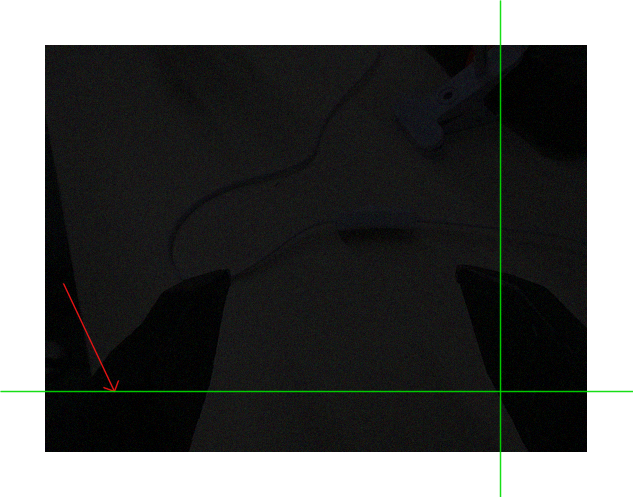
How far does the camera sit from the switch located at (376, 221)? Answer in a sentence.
The z-distance from the camera to the switch located at (376, 221) is 9.4in.

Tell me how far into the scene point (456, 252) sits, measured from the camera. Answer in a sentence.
Judging by eye, point (456, 252) is 9.7in from the camera.

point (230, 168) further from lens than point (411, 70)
no

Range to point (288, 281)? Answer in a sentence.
From where the picture was taken, point (288, 281) is about 9.2in away.

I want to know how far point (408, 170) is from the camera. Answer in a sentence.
In camera coordinates, point (408, 170) has a depth of 11.5in.

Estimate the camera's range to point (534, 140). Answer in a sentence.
Along the camera's viewing axis, point (534, 140) is 12.2in out.

